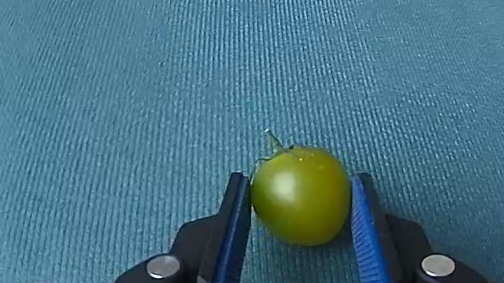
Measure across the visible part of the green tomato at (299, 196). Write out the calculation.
Physical size ~ 2.9 cm
Edge pixels: (286, 241), (314, 148)
Size in pixels = sqrt((314 - 286)**2 + (241 - 148)**2) = 97 px
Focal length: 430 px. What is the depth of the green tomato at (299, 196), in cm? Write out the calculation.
Depth = focal length * physical size / size in pixels = 430 * 2.9 / 97 = 12.9 cm
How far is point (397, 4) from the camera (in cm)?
23.4
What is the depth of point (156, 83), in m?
0.172
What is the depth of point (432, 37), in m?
0.219
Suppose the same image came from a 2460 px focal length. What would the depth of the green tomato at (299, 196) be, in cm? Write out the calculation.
Depth = focal length * physical size / size in pixels = 2460 * 2.9 / 97 = 73.5 cm
